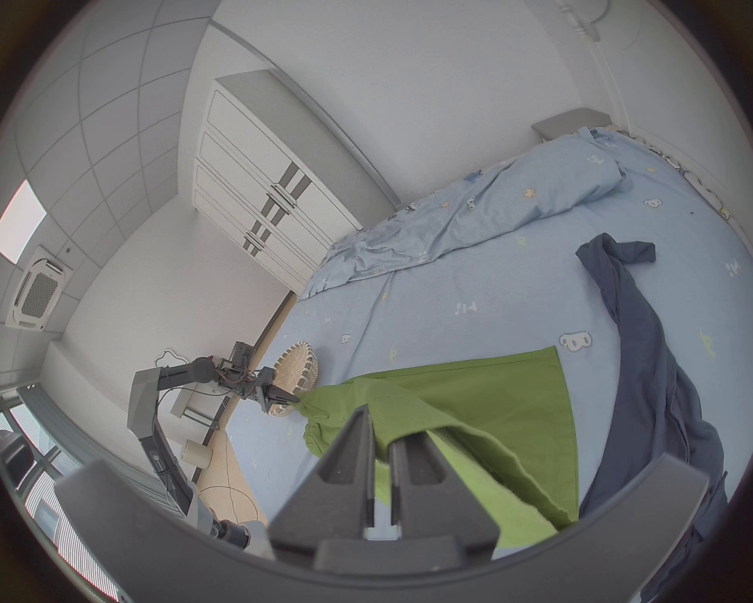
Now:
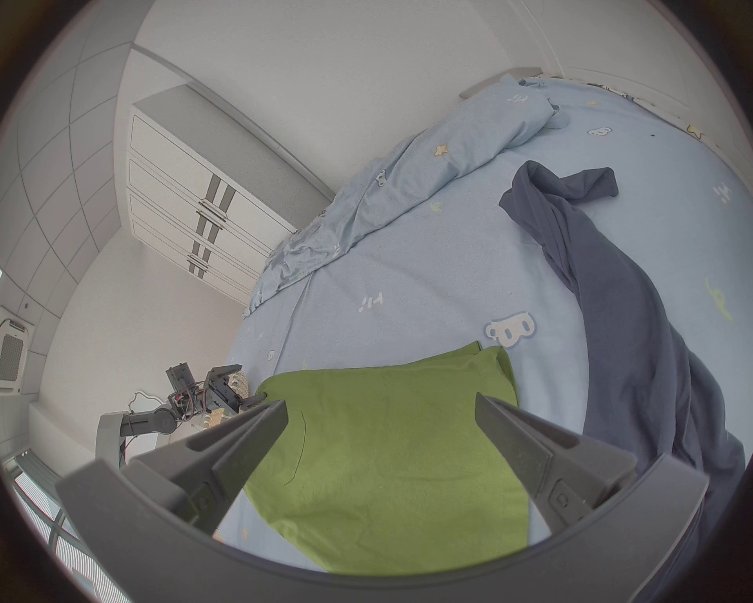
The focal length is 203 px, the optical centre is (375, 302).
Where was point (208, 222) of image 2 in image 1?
[276, 205]
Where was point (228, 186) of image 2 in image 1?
[305, 176]
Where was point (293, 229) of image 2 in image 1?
[359, 226]
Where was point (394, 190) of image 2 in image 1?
[485, 217]
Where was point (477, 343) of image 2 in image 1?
[554, 347]
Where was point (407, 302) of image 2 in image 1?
[500, 313]
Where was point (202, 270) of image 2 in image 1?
[257, 248]
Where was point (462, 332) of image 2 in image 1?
[543, 339]
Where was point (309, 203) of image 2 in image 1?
[373, 203]
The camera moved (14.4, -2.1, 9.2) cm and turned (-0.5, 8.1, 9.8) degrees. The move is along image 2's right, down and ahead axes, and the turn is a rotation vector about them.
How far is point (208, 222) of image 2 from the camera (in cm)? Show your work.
Same point in image 1: (276, 205)
Lens distortion: too large to triangulate
Depth ~ 119.8 cm
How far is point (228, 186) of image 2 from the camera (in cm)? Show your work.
Same point in image 1: (305, 176)
Lens distortion: too large to triangulate
Depth ~ 96.5 cm
